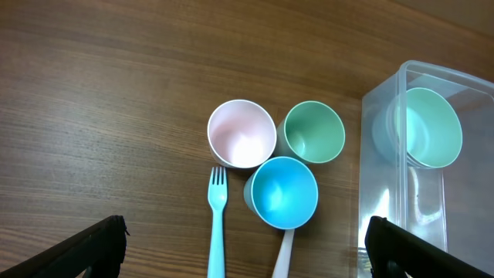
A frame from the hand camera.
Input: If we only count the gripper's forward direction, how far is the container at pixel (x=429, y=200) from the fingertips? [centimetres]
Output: The approach-axis offset between the TCP and the container is 25.1cm.
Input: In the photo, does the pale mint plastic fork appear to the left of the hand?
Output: yes
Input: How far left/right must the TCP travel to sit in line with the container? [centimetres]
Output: The lateral move that lines the hand up with the container is 29.8cm right.
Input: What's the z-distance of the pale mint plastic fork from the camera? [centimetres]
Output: The distance between the lens and the pale mint plastic fork is 32.7cm.
